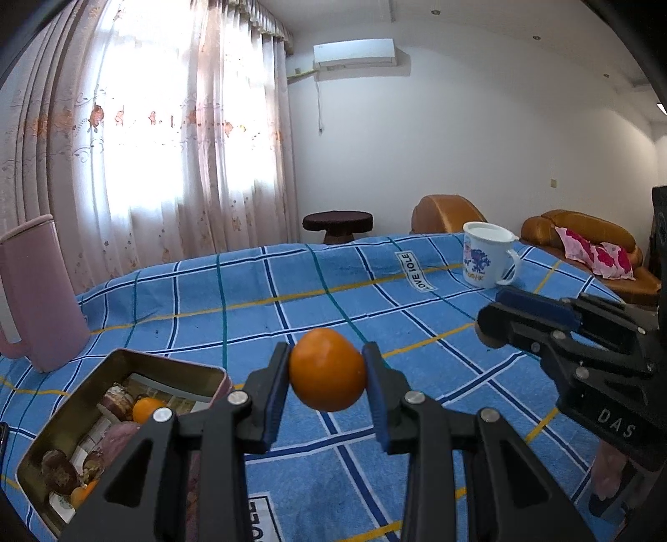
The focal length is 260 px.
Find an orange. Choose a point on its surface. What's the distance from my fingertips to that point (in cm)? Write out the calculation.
Where the fingertips would meet: at (325, 351), depth ≈ 13.1 cm
Orange: at (327, 369), depth ≈ 9.7 cm
Ahead = object depth - fingertip depth = 9.7 - 13.1 = -3.4 cm
Right of the fingertips ≈ 0.1 cm
Down from the fingertips ≈ -0.2 cm
Straight-line distance = √(ahead² + right² + down²) = √((-3.4)² + 0.1² + (-0.2)²) = 3.4 cm
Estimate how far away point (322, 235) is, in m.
2.465
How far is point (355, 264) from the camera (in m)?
0.406
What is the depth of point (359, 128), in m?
2.133
